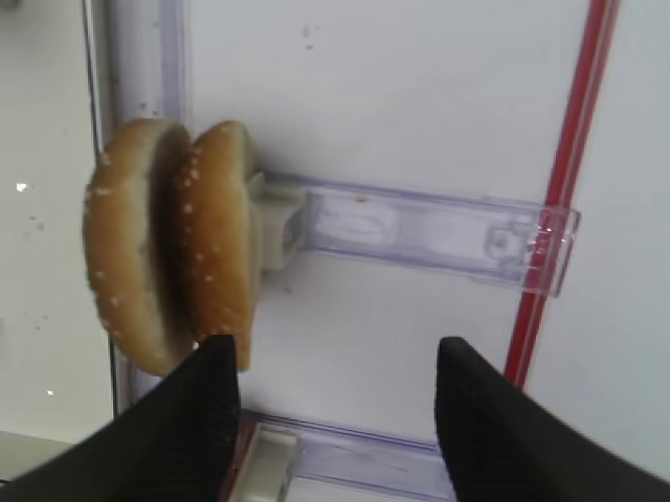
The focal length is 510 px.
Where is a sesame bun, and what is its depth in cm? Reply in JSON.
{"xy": [127, 240], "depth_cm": 13.7}
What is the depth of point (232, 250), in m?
0.147
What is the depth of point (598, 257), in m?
0.217
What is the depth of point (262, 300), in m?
0.244
